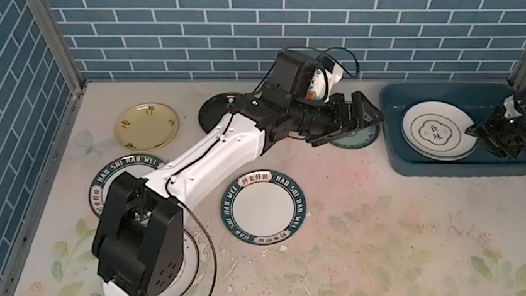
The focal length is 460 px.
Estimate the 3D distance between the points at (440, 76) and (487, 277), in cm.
58.0
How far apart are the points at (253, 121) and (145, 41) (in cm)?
64.9
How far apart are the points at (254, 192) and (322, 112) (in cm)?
33.0
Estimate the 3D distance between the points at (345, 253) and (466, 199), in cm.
30.7
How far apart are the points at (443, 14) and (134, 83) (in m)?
0.827
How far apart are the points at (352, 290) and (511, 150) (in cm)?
43.9
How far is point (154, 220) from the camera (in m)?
0.505
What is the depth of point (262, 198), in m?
1.019
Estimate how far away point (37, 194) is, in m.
1.084
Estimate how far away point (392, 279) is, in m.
0.901
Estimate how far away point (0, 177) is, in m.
0.950
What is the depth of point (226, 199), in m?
1.003
